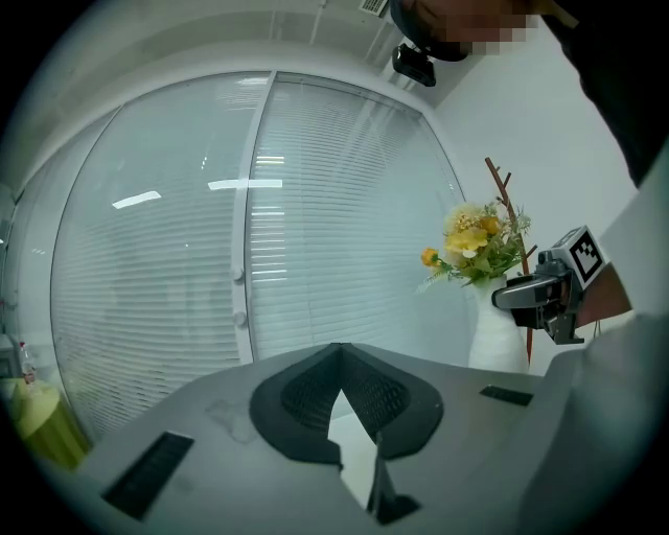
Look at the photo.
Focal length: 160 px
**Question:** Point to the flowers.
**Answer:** (476, 235)

